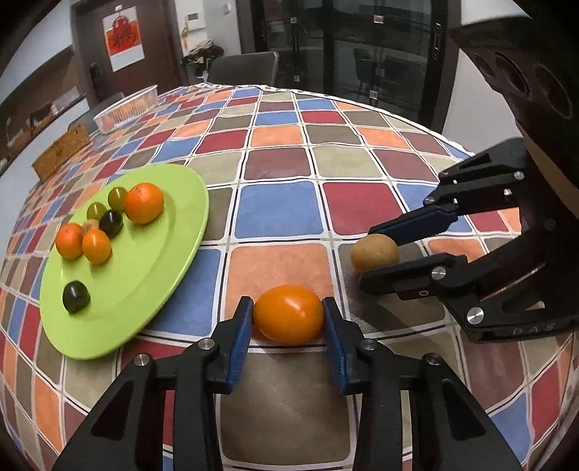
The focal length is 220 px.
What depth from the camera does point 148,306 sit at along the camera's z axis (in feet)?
0.38

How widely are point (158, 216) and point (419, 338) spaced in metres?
0.23

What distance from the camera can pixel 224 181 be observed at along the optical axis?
21.7cm

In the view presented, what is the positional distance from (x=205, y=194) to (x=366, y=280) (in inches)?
5.47

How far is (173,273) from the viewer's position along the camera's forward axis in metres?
0.13

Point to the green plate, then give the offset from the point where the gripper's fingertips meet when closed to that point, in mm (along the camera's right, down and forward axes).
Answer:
(145, 290), offset (-96, -5, -3)

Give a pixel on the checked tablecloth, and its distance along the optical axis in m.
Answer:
(279, 210), 0.185 m

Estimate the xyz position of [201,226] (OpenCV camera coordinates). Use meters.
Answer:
(-0.060, -0.014, 0.149)

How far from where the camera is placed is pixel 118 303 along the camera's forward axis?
0.422 feet

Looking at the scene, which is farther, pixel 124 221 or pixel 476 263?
pixel 124 221

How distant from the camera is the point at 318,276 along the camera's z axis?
0.14 metres

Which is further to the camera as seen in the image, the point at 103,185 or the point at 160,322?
the point at 103,185

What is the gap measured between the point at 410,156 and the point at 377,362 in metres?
0.27

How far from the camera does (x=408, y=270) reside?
0.10 m

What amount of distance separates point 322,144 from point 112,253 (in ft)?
0.87

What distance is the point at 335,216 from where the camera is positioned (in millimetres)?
178

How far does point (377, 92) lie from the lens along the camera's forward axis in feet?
3.25

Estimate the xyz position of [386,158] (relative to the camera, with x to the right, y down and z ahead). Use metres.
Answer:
(0.121, -0.107, 0.237)

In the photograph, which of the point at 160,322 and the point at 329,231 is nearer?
the point at 160,322

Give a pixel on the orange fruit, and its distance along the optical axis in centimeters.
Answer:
[288,314], 10.2 centimeters
